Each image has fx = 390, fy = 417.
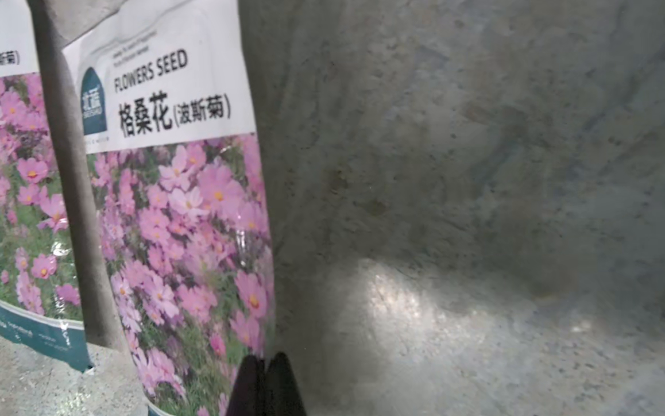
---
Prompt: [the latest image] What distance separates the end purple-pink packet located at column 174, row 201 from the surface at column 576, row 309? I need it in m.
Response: 0.111

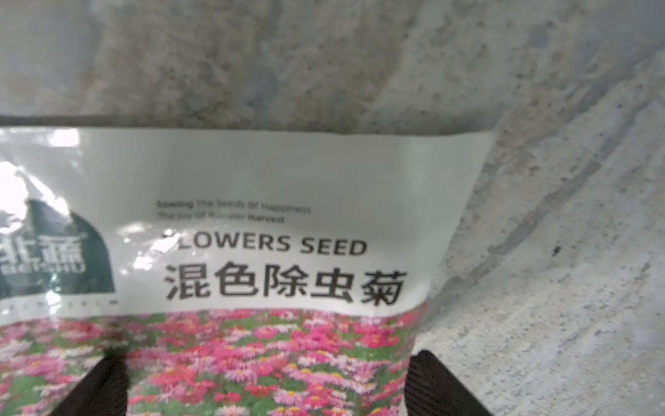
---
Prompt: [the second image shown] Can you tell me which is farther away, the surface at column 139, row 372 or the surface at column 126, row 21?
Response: surface at column 139, row 372

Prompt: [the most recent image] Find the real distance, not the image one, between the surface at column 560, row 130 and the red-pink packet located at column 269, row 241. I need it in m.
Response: 0.064

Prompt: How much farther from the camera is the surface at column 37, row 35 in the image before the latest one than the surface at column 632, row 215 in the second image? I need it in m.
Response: 0.028

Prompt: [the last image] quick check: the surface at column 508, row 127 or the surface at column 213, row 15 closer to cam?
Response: surface at column 213, row 15

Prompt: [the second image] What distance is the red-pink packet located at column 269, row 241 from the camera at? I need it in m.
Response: 0.082

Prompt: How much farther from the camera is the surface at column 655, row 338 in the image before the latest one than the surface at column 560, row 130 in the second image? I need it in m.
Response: 0.025

